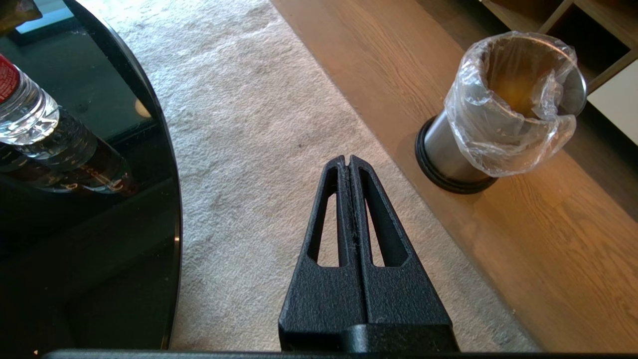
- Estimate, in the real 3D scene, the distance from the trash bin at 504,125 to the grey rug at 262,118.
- roughly 56.0 cm
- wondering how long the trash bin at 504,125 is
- roughly 36.2 cm
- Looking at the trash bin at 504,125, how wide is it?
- roughly 20.2 cm
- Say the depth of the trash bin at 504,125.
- roughly 54.0 cm
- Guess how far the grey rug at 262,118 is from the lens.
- roughly 85.6 cm
